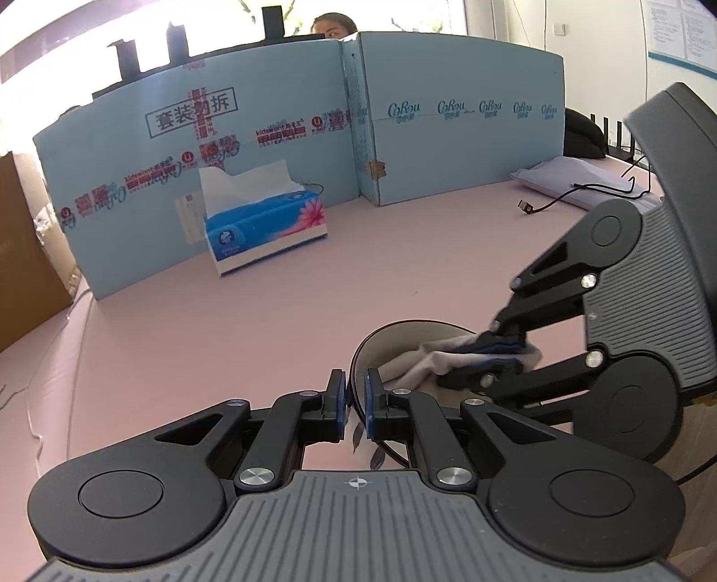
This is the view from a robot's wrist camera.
the point at (127,301) distance from lens:
38.2 cm
the point at (369,55) depth estimate:
37.0 cm
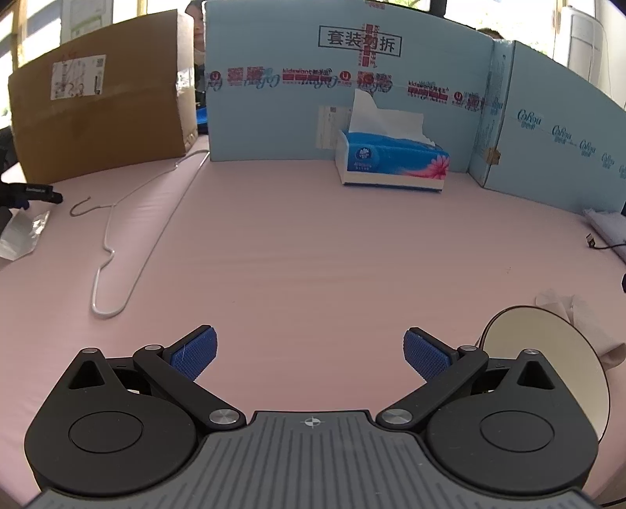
the point at (274,79) distance from lens:
37.2 cm
the point at (303,364) depth estimate:
18.1 cm
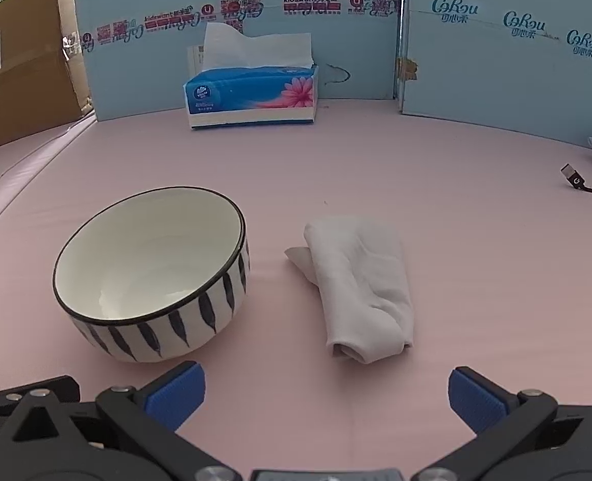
the point at (16,267) distance from lens:
26.8 cm
the point at (479,256) depth estimate:
24.2 cm
